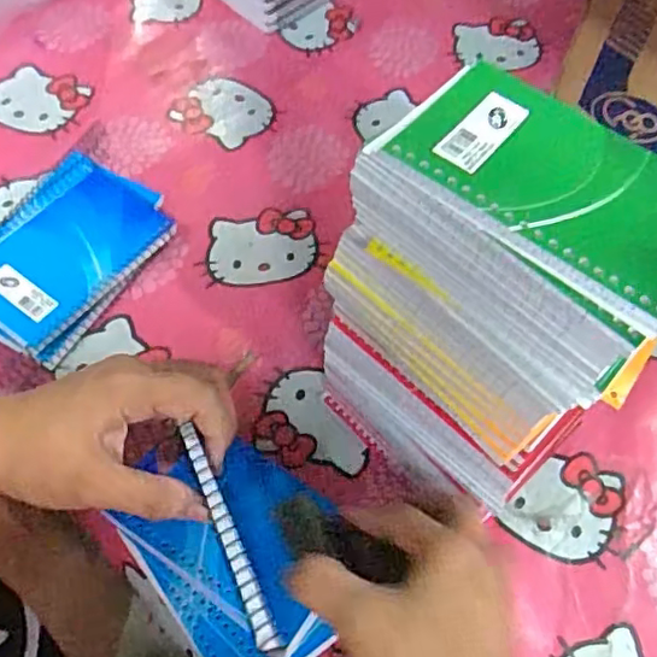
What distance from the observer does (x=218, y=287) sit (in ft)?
1.731

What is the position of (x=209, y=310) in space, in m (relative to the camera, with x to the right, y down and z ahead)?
(-0.085, -0.013, 0.516)

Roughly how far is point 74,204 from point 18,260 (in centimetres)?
5.8

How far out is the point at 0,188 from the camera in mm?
558

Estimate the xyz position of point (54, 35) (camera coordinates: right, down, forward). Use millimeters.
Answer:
(-239, -255, 650)

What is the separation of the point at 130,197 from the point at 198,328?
121 millimetres

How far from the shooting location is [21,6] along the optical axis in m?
0.625

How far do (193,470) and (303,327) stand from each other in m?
0.187

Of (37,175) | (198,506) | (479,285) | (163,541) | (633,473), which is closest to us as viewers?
(479,285)

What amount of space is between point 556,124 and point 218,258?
298 mm

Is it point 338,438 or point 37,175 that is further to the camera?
point 37,175

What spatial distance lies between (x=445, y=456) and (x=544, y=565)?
106mm

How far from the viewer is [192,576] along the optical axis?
0.398 metres

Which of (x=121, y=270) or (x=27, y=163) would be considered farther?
(x=27, y=163)

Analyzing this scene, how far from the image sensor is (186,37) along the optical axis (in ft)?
2.160

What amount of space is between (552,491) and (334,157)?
311 mm

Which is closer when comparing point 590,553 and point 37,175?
point 590,553

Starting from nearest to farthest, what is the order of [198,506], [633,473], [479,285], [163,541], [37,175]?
1. [479,285]
2. [198,506]
3. [163,541]
4. [633,473]
5. [37,175]

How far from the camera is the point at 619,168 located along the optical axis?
0.292 meters

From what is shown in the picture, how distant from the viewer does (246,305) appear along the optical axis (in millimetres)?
520

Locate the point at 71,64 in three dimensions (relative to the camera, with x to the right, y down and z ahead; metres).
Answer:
(-0.219, -0.225, 0.633)

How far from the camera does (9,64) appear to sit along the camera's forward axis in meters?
0.631

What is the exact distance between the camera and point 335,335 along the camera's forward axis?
0.402m
